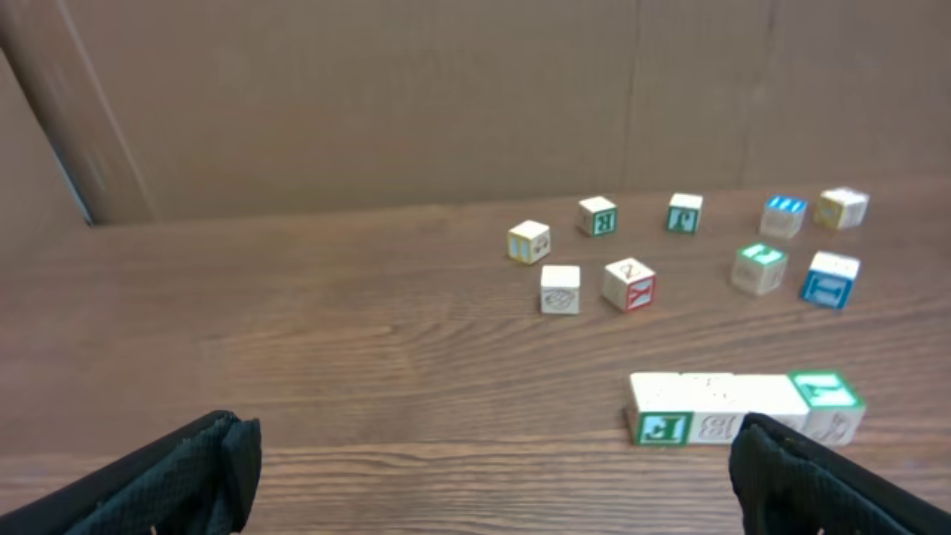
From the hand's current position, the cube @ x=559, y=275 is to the right.
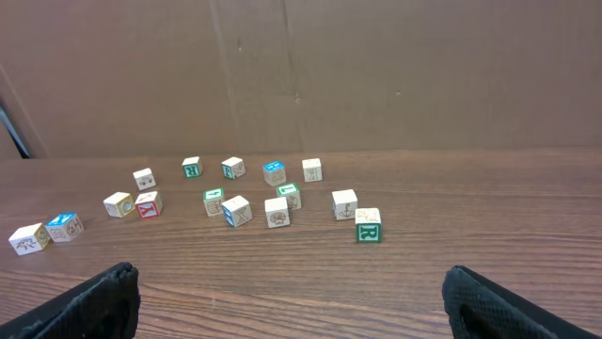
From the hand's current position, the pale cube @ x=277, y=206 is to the left.
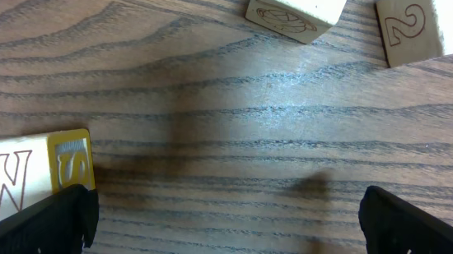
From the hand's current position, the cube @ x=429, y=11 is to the right.
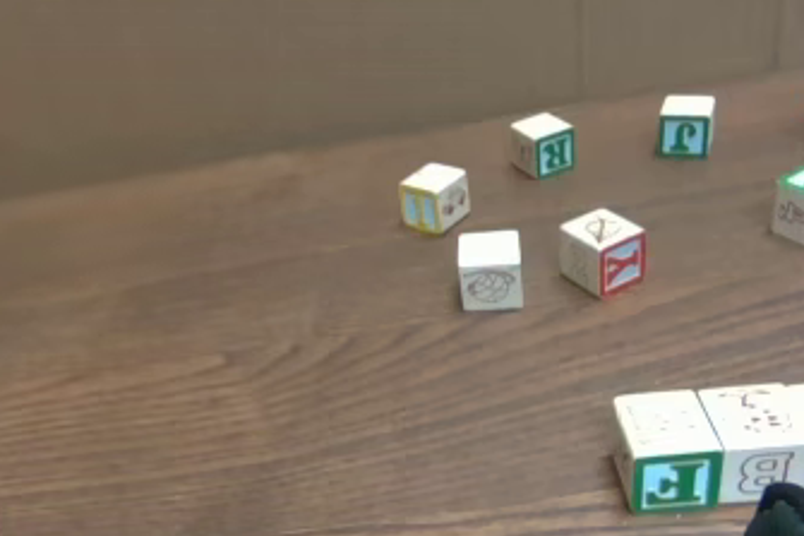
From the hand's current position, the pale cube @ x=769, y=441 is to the right.
